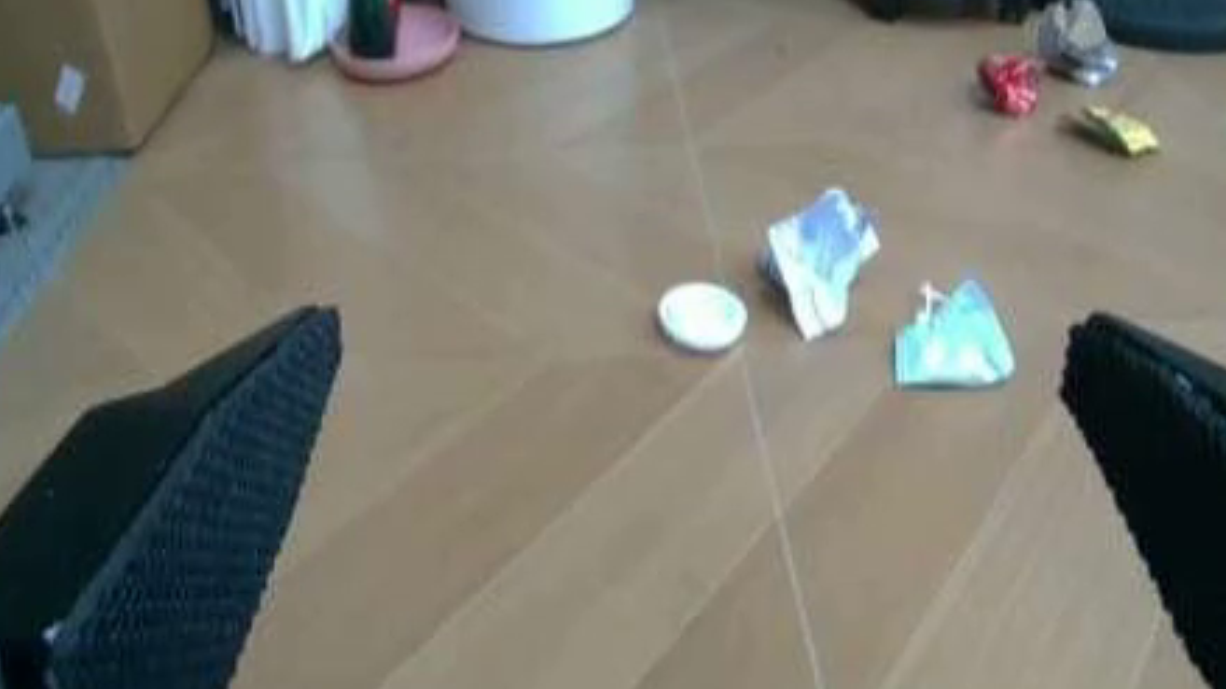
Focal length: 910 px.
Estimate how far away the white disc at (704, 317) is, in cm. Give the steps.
Real size ≈ 9.3 cm
Edge pixels: (659, 317), (745, 317)
Size in the image = 745 - 659 = 86 px
Depth = focal length * real size / size in the image = 910 * 9.3 / 86 = 98.4 cm
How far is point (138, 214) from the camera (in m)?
1.149
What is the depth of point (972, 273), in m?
1.052
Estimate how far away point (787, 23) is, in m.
1.609
